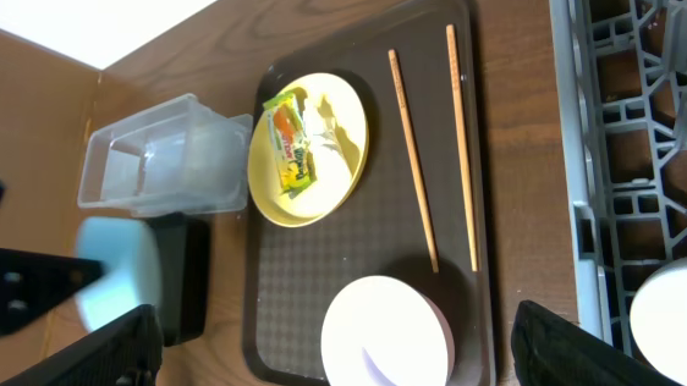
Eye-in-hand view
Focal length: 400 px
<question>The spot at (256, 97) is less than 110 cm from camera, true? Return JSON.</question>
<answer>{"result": true}</answer>
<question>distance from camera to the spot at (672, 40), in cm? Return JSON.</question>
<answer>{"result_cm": 24.2}</answer>
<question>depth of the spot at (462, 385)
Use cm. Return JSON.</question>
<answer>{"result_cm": 32.7}</answer>
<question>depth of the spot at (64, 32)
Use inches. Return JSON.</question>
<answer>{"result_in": 32.6}</answer>
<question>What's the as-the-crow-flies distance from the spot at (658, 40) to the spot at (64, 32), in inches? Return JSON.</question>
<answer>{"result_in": 40.0}</answer>
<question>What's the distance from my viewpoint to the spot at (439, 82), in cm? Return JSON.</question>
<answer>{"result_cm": 39.0}</answer>
